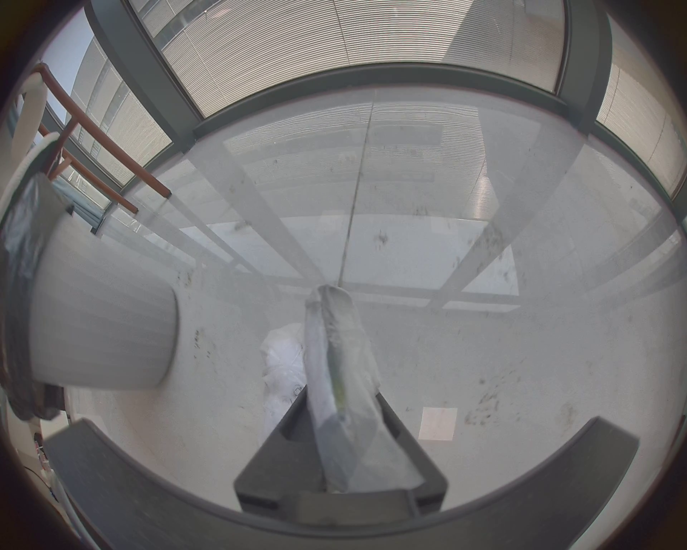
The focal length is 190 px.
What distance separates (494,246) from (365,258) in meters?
0.129

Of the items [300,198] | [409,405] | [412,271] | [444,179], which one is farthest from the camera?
[300,198]

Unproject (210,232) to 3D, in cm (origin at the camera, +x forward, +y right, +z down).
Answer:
(25.0, -20.9, -6.7)

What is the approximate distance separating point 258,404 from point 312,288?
4.87 inches

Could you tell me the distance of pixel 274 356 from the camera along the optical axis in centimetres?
15.5

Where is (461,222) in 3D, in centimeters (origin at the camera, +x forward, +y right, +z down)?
(16.3, 12.1, -5.3)

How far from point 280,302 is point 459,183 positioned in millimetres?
240

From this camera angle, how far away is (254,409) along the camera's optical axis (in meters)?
0.141

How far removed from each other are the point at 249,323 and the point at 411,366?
0.519ft

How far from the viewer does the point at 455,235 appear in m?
0.160

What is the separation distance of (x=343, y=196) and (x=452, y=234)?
0.128m

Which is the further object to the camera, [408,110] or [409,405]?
[408,110]

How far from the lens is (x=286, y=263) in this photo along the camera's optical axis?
191 mm

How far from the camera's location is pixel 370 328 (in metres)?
0.148

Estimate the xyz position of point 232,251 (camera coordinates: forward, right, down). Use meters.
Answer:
(0.219, -0.145, -0.030)

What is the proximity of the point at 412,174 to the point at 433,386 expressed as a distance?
0.735 feet

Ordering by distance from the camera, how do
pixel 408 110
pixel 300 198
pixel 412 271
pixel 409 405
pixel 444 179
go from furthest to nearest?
pixel 408 110 > pixel 300 198 > pixel 444 179 > pixel 412 271 > pixel 409 405

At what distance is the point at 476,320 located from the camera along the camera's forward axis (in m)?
0.129

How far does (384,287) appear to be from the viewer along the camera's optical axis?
15.8 centimetres

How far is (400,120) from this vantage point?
0.256 meters

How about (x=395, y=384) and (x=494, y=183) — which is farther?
(x=494, y=183)

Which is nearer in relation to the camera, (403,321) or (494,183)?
(403,321)

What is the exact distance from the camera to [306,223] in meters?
0.205
